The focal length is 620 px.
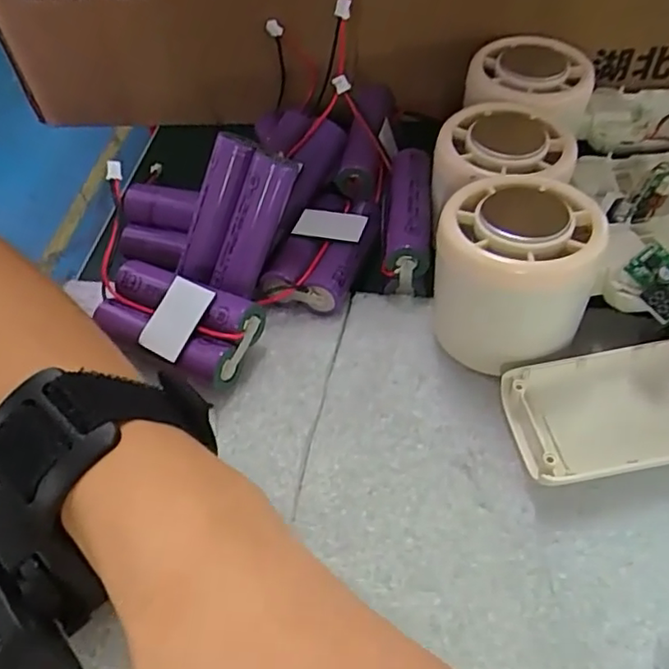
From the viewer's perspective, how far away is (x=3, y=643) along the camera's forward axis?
150 mm

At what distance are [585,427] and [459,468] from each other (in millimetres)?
45

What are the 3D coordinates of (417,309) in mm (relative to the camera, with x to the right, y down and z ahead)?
(35, -10, 259)

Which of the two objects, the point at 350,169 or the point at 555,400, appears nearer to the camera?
the point at 555,400

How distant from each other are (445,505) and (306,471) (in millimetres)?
48

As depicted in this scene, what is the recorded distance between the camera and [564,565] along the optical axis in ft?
0.629

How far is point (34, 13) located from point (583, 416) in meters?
0.327

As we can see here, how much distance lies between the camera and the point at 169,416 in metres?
0.176

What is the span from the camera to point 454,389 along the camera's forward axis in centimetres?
23.4

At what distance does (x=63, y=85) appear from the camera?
1.164ft

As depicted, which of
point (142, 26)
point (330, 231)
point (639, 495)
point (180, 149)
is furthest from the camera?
point (180, 149)

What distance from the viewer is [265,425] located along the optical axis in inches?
9.00

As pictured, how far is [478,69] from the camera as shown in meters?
0.286

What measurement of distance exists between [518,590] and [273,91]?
0.278 metres

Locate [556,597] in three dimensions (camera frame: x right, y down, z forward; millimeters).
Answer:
(67, 79, 187)

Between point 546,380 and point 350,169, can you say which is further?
point 350,169

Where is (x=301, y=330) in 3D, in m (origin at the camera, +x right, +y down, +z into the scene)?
(-0.014, -0.002, 0.256)

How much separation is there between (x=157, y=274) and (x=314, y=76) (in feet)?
0.476

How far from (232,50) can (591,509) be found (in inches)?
10.52

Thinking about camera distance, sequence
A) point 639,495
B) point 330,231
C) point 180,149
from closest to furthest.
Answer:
point 639,495 → point 330,231 → point 180,149

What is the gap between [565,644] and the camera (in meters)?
0.179

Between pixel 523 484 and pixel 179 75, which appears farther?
pixel 179 75

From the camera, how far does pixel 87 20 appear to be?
31.9 cm
